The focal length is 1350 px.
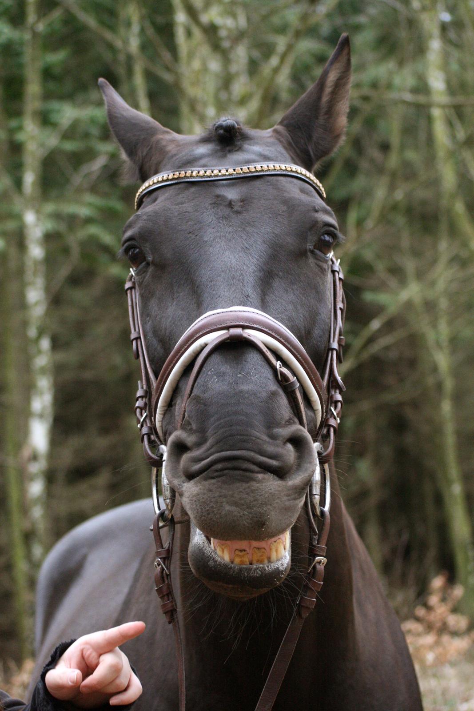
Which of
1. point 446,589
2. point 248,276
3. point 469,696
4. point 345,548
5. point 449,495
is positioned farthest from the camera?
point 449,495

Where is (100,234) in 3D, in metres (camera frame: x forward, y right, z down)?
(20.77, -2.10, -1.87)

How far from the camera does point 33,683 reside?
8.22m

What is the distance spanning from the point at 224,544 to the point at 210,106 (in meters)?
11.5

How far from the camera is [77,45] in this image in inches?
952

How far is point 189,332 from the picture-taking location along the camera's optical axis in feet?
14.3

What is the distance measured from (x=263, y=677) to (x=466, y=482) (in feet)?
113

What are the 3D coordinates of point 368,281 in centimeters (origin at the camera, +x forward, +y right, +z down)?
(2302, 226, -126)

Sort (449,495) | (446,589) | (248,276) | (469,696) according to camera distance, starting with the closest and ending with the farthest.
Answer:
(248,276) → (469,696) → (446,589) → (449,495)

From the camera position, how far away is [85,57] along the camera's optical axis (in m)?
24.3

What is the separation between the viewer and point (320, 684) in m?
5.04

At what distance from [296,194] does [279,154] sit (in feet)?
1.61

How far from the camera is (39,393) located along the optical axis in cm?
1877

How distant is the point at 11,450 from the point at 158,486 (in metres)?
18.9

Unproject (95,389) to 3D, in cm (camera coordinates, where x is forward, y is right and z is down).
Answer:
(3316, -348, 83)

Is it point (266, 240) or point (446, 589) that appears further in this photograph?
point (446, 589)

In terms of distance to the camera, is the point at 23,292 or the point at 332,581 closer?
the point at 332,581

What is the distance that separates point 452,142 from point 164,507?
14.8m

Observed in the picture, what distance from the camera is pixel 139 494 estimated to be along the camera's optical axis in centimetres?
2992

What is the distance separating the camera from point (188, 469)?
3.81 metres

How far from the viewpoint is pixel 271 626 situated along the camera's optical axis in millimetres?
4895

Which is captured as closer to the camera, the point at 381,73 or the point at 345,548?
the point at 345,548

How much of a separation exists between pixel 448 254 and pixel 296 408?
18.4 metres
